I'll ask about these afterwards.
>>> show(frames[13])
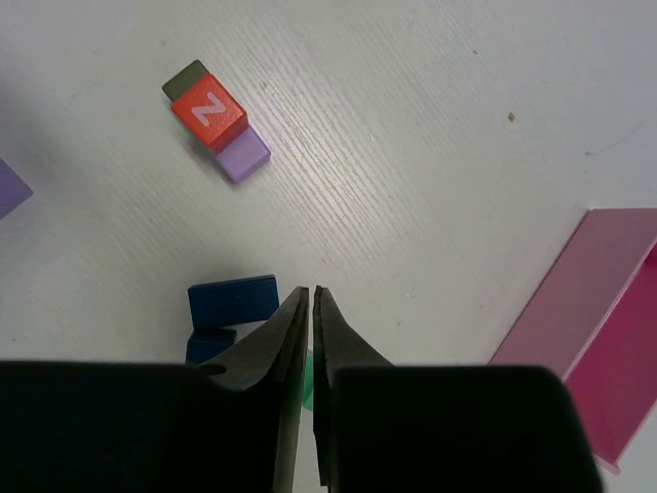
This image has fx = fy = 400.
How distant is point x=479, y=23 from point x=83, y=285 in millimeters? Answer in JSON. {"estimate_mm": 340}
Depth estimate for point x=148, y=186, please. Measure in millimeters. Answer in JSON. {"estimate_mm": 272}
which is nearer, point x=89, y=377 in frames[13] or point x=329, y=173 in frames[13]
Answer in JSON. {"estimate": "point x=89, y=377 in frames[13]"}
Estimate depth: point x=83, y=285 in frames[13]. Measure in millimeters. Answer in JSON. {"estimate_mm": 273}
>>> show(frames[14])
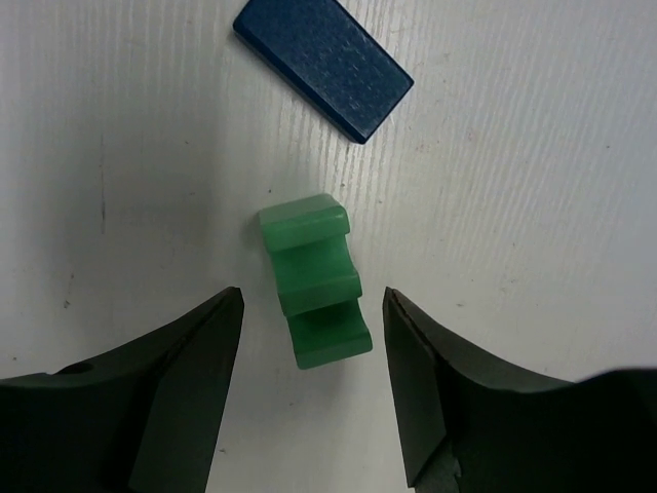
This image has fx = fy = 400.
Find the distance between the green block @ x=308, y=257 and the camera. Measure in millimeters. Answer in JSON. {"estimate_mm": 145}
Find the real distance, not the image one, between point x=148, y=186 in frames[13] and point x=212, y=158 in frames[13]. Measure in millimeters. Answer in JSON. {"estimate_mm": 47}
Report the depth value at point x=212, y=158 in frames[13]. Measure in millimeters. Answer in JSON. {"estimate_mm": 277}
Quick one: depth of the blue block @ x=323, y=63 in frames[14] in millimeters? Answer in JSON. {"estimate_mm": 136}
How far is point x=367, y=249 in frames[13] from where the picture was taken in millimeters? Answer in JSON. {"estimate_mm": 300}
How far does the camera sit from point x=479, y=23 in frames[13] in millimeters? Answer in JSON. {"estimate_mm": 295}
